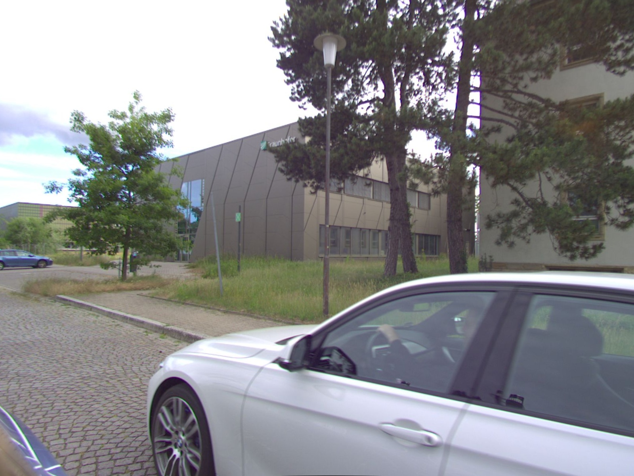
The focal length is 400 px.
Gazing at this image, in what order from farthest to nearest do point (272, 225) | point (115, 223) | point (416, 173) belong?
point (272, 225)
point (115, 223)
point (416, 173)

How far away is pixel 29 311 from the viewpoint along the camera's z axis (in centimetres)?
1002

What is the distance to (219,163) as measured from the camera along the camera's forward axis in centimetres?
3383

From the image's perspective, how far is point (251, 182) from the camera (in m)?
30.7

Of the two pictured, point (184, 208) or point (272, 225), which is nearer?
point (184, 208)

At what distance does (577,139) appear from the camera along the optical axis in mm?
10903

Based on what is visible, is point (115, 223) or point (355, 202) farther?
point (355, 202)

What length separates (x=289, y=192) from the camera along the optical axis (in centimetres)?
2754

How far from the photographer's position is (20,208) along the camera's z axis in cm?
8250

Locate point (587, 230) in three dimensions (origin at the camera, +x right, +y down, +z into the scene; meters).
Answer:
(6.73, -0.18, 9.53)

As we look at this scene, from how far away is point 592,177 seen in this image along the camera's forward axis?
10648mm

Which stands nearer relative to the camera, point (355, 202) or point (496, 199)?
point (496, 199)

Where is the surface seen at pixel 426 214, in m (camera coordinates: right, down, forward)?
(11.04, -2.26, 39.15)

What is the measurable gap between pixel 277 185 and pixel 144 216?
12.2 metres

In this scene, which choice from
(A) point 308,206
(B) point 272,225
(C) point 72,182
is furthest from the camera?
(B) point 272,225

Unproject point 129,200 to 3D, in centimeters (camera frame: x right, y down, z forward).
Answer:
(-739, -142, 1593)

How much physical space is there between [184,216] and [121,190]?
96.1 inches

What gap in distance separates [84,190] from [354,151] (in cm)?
1039

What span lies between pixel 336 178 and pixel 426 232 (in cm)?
2882

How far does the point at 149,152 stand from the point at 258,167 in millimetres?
14507

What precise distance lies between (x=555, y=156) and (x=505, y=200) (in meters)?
8.55

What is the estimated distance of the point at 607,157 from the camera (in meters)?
12.2

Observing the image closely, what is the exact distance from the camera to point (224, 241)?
107 ft
